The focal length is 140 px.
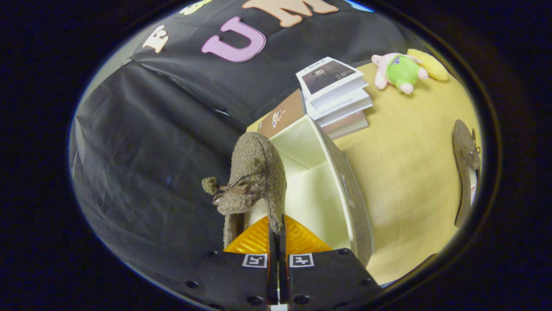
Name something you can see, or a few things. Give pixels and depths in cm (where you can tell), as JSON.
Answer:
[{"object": "plush toy", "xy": [399, 71]}, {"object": "wooden worktop", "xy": [405, 172]}, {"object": "fuzzy brown shoe", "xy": [254, 177]}, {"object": "storage box", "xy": [324, 186], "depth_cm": 30.5}]

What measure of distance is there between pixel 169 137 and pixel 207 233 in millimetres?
614

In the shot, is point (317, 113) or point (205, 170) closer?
point (317, 113)

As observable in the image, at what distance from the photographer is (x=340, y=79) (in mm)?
277

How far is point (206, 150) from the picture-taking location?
722mm

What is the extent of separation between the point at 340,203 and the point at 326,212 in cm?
3.8

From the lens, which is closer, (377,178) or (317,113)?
(377,178)

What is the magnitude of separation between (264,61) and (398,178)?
2.726 ft

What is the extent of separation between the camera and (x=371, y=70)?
357mm

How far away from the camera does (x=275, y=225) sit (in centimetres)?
10.7

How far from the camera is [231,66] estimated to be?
0.601 m

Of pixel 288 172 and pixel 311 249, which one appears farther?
pixel 288 172

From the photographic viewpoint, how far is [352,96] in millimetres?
272

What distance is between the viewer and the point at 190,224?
0.512 m

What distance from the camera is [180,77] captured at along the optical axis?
0.593 meters

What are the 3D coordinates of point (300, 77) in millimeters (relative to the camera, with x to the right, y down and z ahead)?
(78, -359, 436)

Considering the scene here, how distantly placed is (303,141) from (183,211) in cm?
65.2

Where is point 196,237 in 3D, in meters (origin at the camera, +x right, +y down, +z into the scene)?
(-0.402, 0.423, 0.501)
